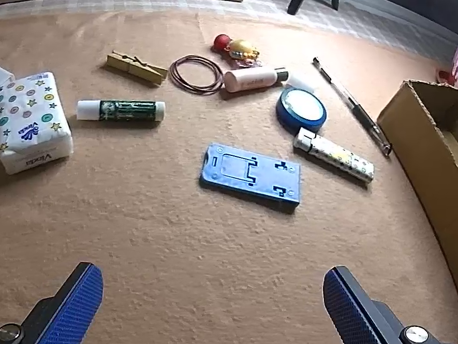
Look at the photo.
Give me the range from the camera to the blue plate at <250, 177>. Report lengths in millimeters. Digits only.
255

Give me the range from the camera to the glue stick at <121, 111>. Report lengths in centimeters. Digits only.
25.5

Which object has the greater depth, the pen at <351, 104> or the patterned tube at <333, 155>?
pen

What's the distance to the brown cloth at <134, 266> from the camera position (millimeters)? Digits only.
204

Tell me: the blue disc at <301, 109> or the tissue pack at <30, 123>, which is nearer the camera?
tissue pack

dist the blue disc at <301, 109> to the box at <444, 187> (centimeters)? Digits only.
17.4

